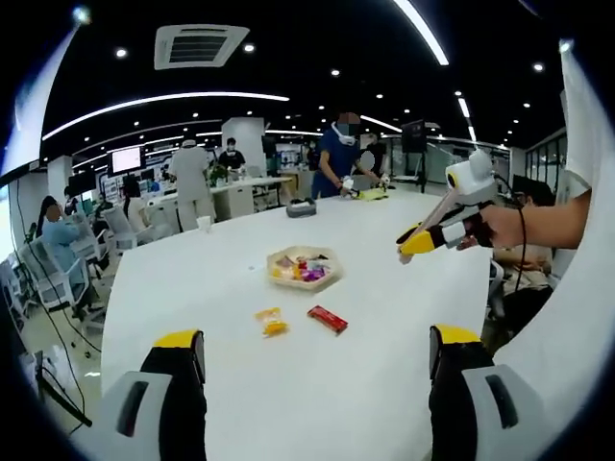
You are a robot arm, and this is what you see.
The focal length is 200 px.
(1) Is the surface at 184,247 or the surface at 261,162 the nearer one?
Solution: It's the surface at 184,247.
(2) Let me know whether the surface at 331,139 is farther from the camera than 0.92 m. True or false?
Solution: True.
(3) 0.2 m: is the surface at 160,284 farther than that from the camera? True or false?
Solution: True.
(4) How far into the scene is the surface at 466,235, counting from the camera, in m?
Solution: The camera is 0.23 m from the surface at 466,235.
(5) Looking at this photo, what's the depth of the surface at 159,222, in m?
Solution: 2.04 m, roughly.
